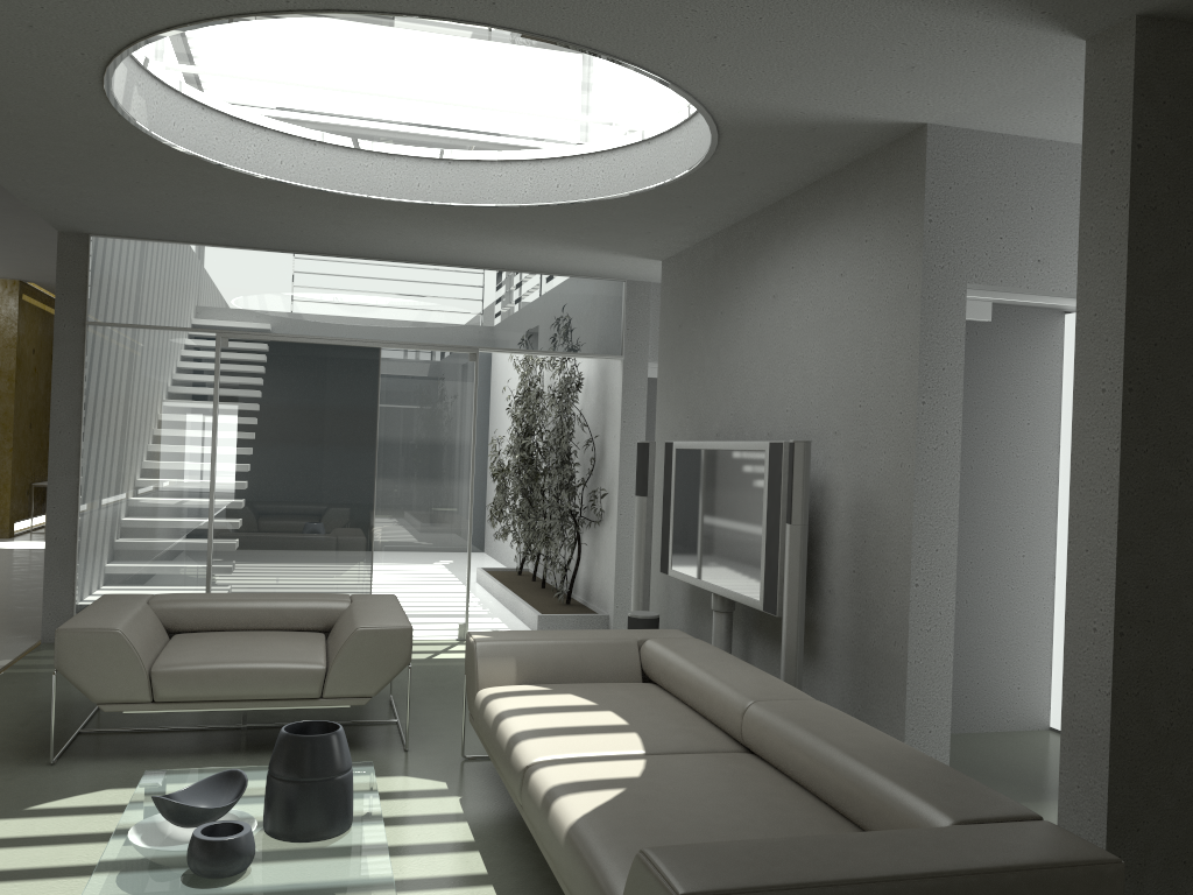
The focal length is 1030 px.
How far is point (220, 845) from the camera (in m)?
2.782
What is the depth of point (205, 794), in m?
3.123
